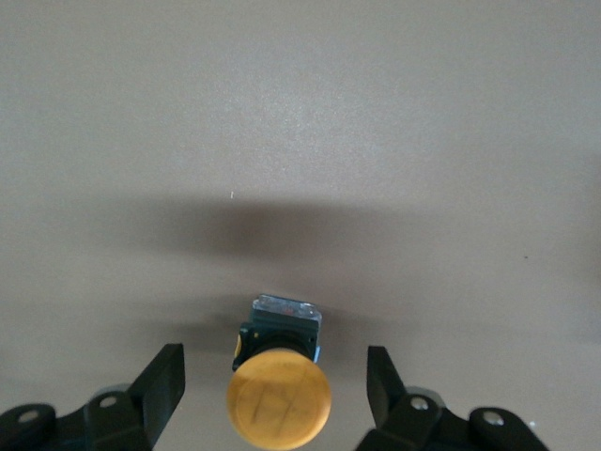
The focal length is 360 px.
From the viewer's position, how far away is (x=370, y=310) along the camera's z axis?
209 millimetres

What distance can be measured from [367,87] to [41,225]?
19.0cm

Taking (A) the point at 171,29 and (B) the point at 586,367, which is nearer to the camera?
(A) the point at 171,29

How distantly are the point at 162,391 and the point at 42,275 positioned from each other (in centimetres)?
12.1

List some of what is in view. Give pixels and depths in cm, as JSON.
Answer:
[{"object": "yellow button", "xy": [279, 396], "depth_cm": 13.0}]

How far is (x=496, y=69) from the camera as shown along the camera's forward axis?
19.4 centimetres

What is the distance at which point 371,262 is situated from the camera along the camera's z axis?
0.674 feet

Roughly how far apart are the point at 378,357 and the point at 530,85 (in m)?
0.17

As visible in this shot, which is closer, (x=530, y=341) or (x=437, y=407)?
(x=437, y=407)

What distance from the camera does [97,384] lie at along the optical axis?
20.7cm

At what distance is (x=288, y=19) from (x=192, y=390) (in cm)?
21.2

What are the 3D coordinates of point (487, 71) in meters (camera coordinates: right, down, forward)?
(0.100, -0.084, 0.194)

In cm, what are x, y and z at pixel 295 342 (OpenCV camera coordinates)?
(-0.3, 5.1, 15.9)

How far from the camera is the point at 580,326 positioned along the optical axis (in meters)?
0.22

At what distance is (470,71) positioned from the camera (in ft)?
0.64

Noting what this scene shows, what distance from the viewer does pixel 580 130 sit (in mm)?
201

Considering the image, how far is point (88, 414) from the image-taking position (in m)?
0.10

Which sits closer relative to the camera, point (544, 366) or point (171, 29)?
point (171, 29)
